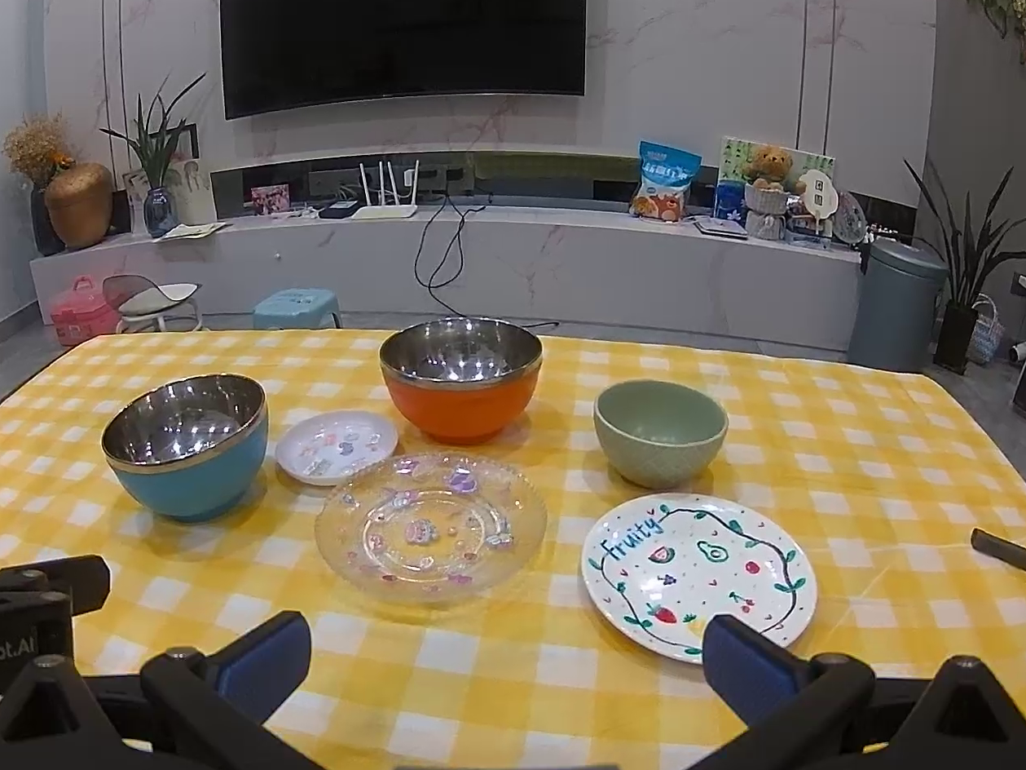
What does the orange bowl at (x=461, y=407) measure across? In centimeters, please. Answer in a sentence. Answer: The true width of the orange bowl at (x=461, y=407) is 11.4 centimeters.
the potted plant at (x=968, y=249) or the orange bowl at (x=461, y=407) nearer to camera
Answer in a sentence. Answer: Of the potted plant at (x=968, y=249) and the orange bowl at (x=461, y=407), the shallower in depth is the orange bowl.
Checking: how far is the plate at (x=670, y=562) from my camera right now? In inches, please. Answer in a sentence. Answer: The range from the camera to the plate at (x=670, y=562) is 14.8 inches.
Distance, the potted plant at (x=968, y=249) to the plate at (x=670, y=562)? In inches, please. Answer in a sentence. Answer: From the potted plant at (x=968, y=249) to the plate at (x=670, y=562) it is 76.0 inches.
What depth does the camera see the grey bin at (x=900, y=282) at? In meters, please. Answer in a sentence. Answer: The grey bin at (x=900, y=282) has a depth from the camera of 1.342 meters.
